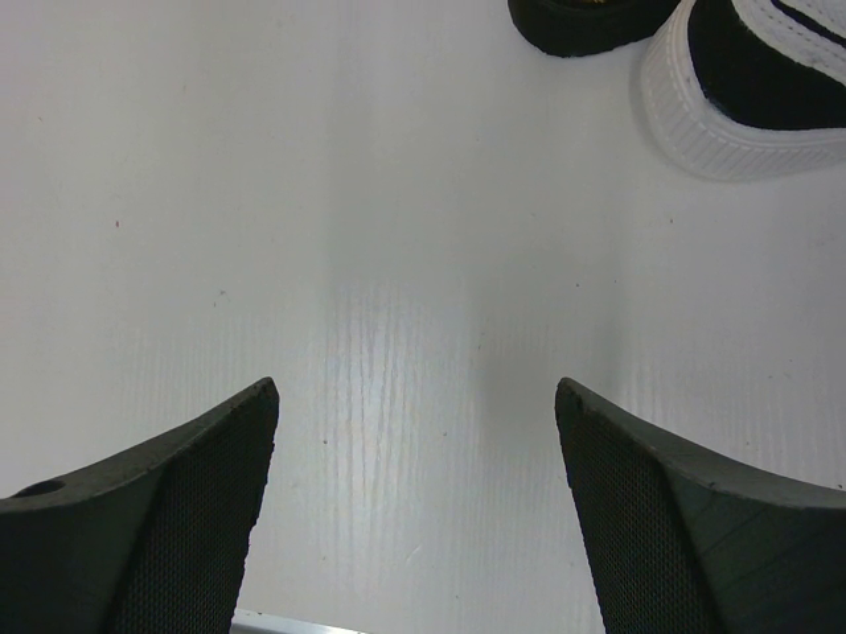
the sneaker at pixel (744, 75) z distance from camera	16.4 cm
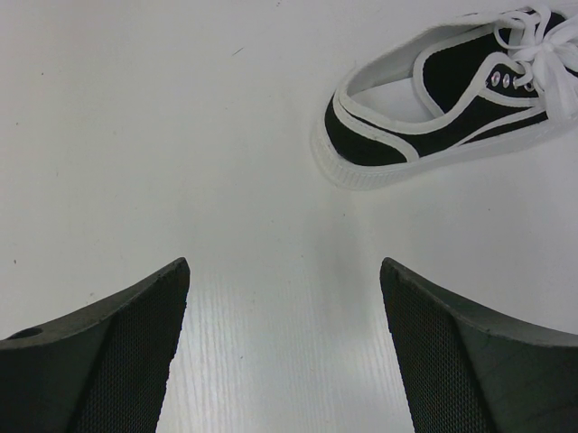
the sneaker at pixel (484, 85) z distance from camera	21.6 cm
